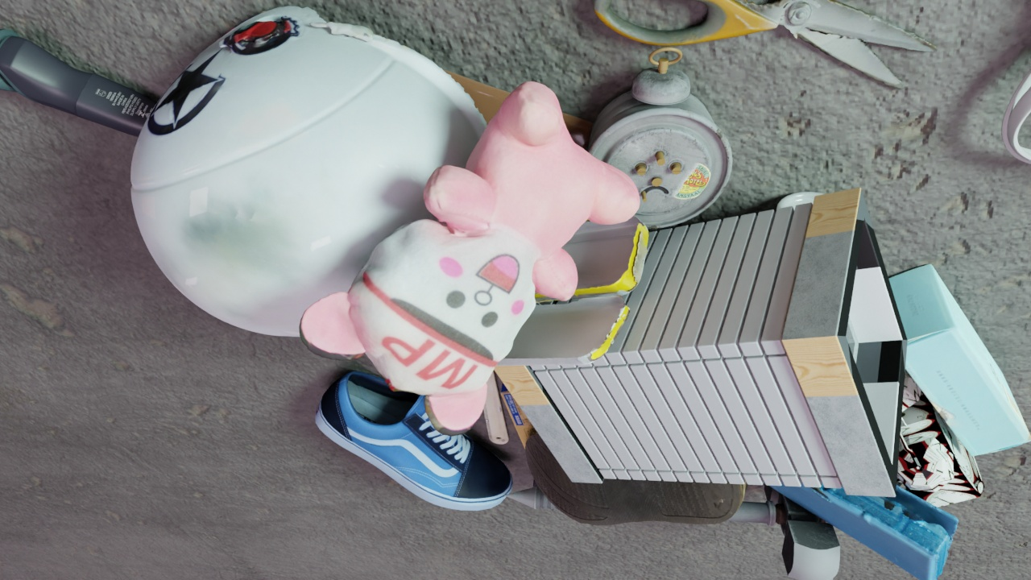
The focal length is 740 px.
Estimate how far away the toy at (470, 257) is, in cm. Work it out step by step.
Opposite edges: (557, 96), (320, 353)
True size across the line of sight: about 22.2 cm
Apparent size = sqrt((557 - 320)^2 + (353 - 96)^2) = 350 px
Distance from the camera = focal length * true size / apparent size = 740 * 22.2 / 350 = 46.9 cm
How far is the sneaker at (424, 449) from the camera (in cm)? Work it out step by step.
Opposite edges: (328, 387), (502, 500)
True size across the line of sight: about 22.7 cm
Apparent size = sqrt((502 - 328)^2 + (500 - 387)^2) = 207 px
Distance from the camera = focal length * true size / apparent size = 740 * 22.7 / 207 = 81.1 cm
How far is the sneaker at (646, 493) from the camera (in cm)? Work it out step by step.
Opposite edges: (525, 452), (738, 507)
True size across the line of sight: about 20.6 cm
Apparent size = sqrt((738 - 525)^2 + (507 - 452)^2) = 220 px
Distance from the camera = focal length * true size / apparent size = 740 * 20.6 / 220 = 69.3 cm
